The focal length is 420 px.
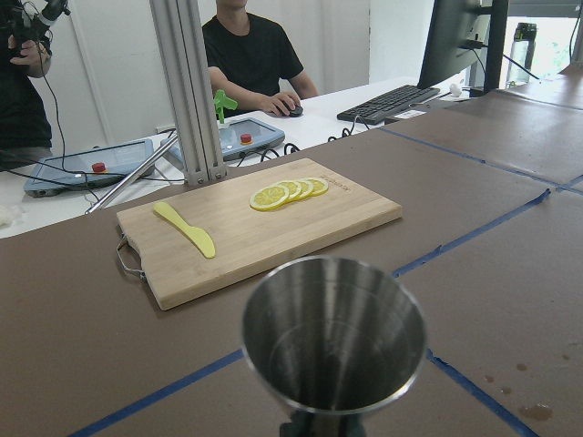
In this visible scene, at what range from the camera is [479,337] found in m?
0.377

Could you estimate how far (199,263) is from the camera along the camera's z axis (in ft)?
1.576

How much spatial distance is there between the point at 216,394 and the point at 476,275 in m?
0.293

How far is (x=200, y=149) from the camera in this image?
0.680 m

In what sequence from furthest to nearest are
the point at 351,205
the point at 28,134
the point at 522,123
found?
1. the point at 28,134
2. the point at 522,123
3. the point at 351,205

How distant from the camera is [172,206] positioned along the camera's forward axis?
613 mm

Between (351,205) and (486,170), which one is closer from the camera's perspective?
(351,205)

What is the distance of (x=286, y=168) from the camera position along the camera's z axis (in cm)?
70.6

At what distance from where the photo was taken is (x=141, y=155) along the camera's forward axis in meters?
1.081

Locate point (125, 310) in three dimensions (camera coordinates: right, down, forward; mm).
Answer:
(-175, 95, 445)

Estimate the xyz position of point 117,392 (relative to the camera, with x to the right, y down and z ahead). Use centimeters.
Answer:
(-14.6, 14.4, 35.4)

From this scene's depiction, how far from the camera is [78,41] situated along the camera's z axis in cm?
216.7

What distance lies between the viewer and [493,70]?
1.182m

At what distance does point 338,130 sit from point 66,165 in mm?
733

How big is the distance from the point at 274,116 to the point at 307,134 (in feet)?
0.780

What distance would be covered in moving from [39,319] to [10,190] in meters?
0.734

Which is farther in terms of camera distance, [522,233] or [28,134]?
[28,134]

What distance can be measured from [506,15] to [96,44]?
1.971 m

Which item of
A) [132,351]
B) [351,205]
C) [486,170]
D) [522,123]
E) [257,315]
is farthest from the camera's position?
[522,123]

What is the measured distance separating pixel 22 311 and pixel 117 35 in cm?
220.2

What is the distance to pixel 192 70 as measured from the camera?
2.059 feet

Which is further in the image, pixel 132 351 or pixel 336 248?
pixel 336 248

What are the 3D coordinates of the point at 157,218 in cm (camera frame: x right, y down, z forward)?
(-18.4, -0.3, 57.9)
